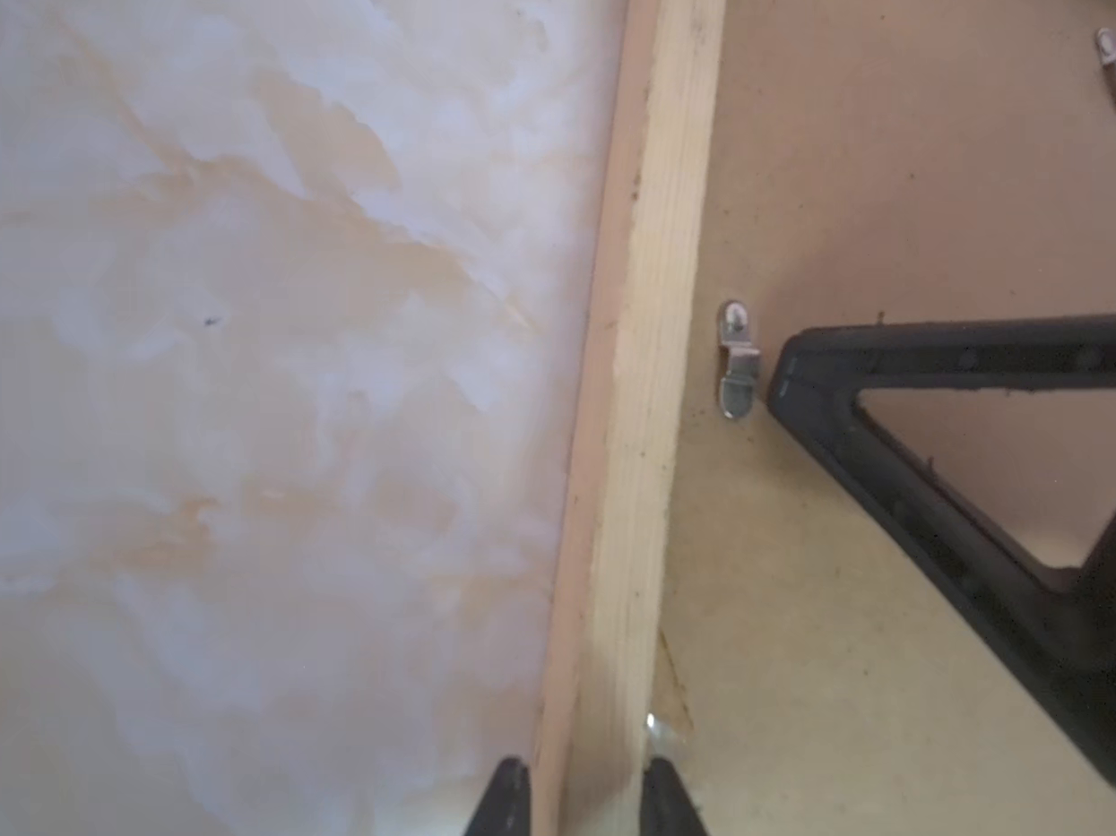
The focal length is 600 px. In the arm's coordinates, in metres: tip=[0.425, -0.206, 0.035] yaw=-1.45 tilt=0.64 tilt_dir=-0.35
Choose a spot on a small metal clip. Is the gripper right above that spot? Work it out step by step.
Small metal clip: pixel (739, 349)
Where the gripper would land: (558, 775)
Offset right in the image ≈ 0.043 m
Offset up in the image ≈ 0.075 m
Image right, in the arm's axes = (cos(yaw), sin(yaw)) = (cos(-1.45), sin(-1.45)) = (0.121, -0.993)
Image up, in the arm's axes = (-sin(yaw), cos(yaw)) = (0.993, 0.121)
Move = offset right · image right + offset up · image up = 0.043 · (0.121, -0.993) + 0.075 · (0.993, 0.121) = (0.080, -0.034) m
Target = tip + move = (0.425, -0.206) + (0.080, -0.034) = (0.505, -0.240) m
Distance to move = √(0.080² + (-0.034)²) = 0.087 m
Lined up (within 0.02 m)? 0.087 ≥ 0.02, so no
